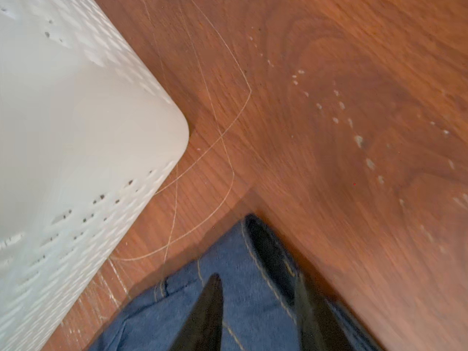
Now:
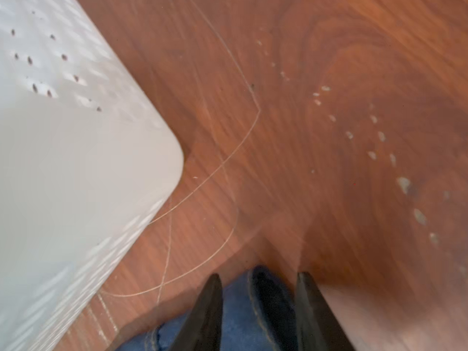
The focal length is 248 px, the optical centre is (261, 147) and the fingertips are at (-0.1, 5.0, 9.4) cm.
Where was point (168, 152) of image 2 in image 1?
[174, 123]
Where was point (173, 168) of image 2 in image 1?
[179, 137]
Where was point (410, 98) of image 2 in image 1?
[361, 76]
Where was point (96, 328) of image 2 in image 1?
[106, 292]
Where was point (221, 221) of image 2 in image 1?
[220, 183]
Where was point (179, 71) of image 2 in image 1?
[185, 62]
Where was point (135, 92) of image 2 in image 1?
[148, 76]
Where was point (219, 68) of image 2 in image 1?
[219, 59]
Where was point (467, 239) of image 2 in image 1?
[403, 178]
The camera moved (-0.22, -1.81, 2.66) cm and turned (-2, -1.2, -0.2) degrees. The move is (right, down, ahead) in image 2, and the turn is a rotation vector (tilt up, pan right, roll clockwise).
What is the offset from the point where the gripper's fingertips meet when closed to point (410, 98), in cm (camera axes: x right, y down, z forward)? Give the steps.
Match in image 1: (361, 76)
Lens distortion: small
Without the rotation = (361, 76) rotated by (2, 1.2, 0.2) degrees = (368, 66)
Shift in x = 368 − 410 = -42 px
Pixels from centre = 368 − 261 = 107 px
Depth = (focal length × move right − pixels from centre × move ahead) ÷ shift = (248 × (-0.22) − 107 × 2.66) ÷ (-42) = (-54.56 − 284.62) ÷ (-42) = -339.18 ÷ (-42) = 8.1 cm
Right of the camera = (x − centre x) × depth ÷ focal length = (410 − 261) × 8.1 ÷ 248 = 4.9 cm
Down from the camera = (y − centre y) × depth ÷ focal length = (98 − 147) × 8.1 ÷ 248 = -1.6 cm
Offset = (right, down, depth) − fingertips = (4.9, -1.6, 8.1) − (-0.1, 5.0, 9.4) = (5.0, -6.6, -1.3) cm
Between the fingers? no
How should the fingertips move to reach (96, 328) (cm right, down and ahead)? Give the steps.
Match in image 1: (106, 292)
Lens distortion: small
Without the rotation = (106, 292) rotated by (2, 1.2, 0.2) degrees = (116, 278)
Shift in y = 278 − 328 = -50 px
Pixels from centre = 278 − 147 = 131 px
Depth = (focal length × move down − pixels from centre × move ahead) ÷ shift = (248 × (-1.81) − 131 × 2.66) ÷ (-50) = (-448.88 − 348.46) ÷ (-50) = -797.34 ÷ (-50) = 15.9 cm
Right of the camera ≈ -10.6 cm
Down from the camera ≈ 11.0 cm
Offset = (right, down, depth) − fingertips = (-10.6, 11.0, 15.9) − (-0.1, 5.0, 9.4) = (-10.5, 6.0, 6.5) cm
Between the fingers? no
